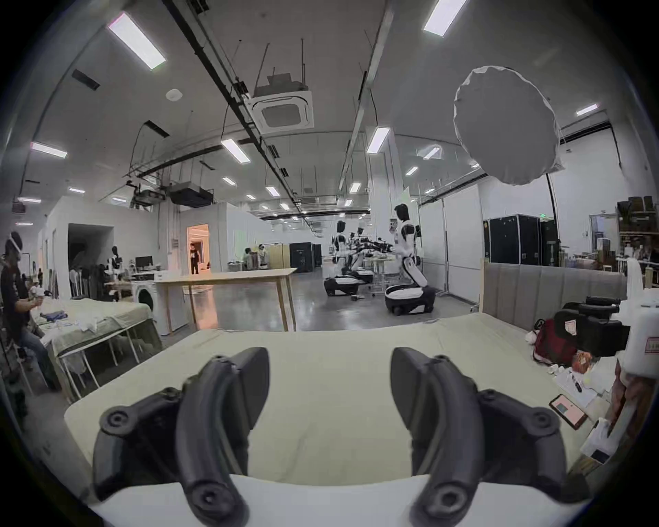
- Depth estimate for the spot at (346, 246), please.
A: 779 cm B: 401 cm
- B
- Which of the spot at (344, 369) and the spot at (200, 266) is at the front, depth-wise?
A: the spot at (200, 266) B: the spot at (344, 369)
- B
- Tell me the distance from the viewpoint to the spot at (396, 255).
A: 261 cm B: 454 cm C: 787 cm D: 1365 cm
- A
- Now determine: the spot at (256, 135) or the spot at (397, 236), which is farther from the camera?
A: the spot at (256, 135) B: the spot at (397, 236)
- A
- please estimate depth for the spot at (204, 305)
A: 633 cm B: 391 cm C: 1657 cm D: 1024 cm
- B
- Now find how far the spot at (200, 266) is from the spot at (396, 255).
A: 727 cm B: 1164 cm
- A
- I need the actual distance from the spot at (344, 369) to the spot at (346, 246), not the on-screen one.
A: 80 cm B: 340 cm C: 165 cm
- B
